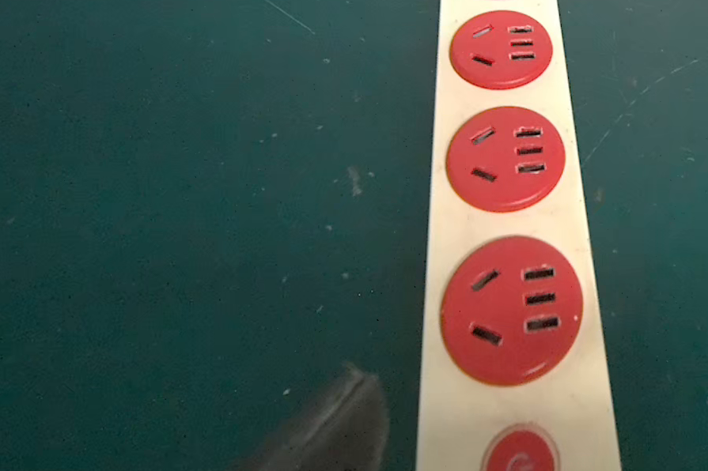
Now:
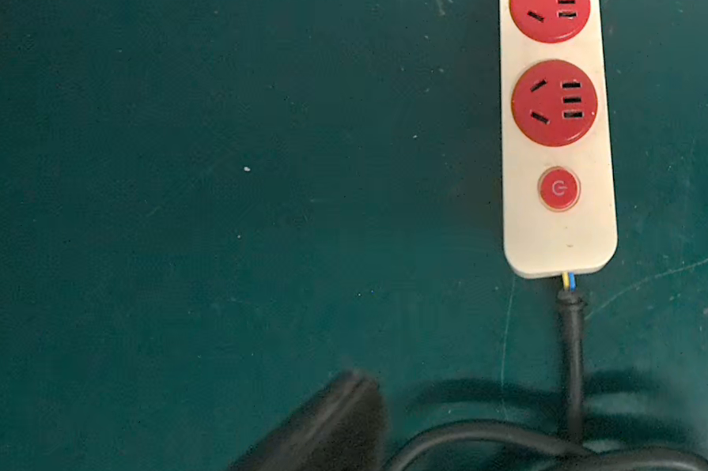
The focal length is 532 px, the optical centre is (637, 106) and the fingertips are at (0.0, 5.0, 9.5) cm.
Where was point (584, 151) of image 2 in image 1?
[563, 388]
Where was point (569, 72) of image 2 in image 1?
[535, 253]
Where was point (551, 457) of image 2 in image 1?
out of view
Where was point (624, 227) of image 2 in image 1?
out of view
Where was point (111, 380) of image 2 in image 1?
out of view
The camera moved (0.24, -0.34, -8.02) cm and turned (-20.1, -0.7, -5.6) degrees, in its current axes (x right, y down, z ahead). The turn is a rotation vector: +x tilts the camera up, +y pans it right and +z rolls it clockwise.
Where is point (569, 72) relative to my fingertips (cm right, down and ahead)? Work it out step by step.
Match in image 1: (535, 253)
Lens distortion: small
Without the rotation = (535, 253) rotated by (20.1, 0.7, 5.6) degrees = (540, 53)
Shift in x = 540 − 569 = -29 px
Pixels from centre = 540 − 637 = -97 px
Depth = (focal length × move right − pixels from centre × move ahead) ÷ shift = (532 × 0.24 − (-97) × (-8.02)) ÷ (-29) = (127.68 − 777.94) ÷ (-29) = -650.26 ÷ (-29) = 22.4 cm
Right of the camera = (x − centre x) × depth ÷ focal length = (569 − 637) × 22.4 ÷ 532 = -2.9 cm
Down from the camera = (y − centre y) × depth ÷ focal length = (72 − 106) × 22.4 ÷ 532 = -1.4 cm
From the fingertips = (right, down, depth) − fingertips = (-2.9, -1.4, 22.4) − (0.0, 5.0, 9.5) = (-2.9, -6.4, 12.9) cm
Between the fingers? no
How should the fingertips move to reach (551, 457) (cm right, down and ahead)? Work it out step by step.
Match in image 1: out of view, so can't triangulate
Estimated depth ≈ 19.7 cm
Right of the camera ≈ -3.2 cm
Down from the camera ≈ 12.2 cm
From the fingertips = (right, down, depth) − fingertips = (-3.2, 12.2, 19.7) − (0.0, 5.0, 9.5) = (-3.2, 7.2, 10.2) cm
Between the fingers? no
